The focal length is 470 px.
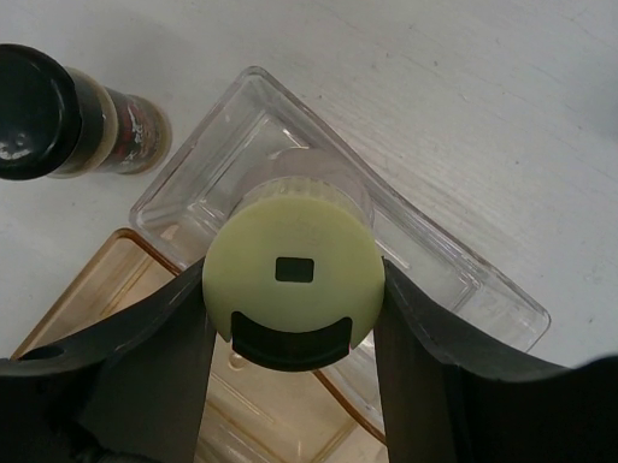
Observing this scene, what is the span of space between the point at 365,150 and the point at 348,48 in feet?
0.173

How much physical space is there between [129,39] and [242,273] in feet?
0.574

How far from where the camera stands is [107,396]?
0.071 metres

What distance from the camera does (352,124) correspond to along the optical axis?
9.57 inches

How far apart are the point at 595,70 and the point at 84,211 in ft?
0.912

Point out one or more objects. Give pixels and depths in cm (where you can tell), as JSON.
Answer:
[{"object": "yellow-green cap", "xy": [290, 265], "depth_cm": 12.0}, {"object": "black-capped jar", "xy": [16, 114], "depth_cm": 13.9}, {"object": "clear bin", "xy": [461, 271]}]

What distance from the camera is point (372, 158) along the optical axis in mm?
245

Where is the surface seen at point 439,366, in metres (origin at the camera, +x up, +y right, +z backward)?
(-0.021, 0.020, -0.073)

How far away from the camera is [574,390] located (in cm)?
4.1

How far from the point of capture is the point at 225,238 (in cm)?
12.2

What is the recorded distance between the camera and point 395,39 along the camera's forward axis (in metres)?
0.237

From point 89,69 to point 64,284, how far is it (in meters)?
0.114

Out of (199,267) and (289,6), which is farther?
(289,6)

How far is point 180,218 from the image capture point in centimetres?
24.8

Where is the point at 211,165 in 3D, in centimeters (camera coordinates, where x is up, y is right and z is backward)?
(3.4, -5.1, -24.5)

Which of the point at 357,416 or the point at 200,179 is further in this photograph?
the point at 200,179

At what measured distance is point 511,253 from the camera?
252mm

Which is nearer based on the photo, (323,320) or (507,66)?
(323,320)
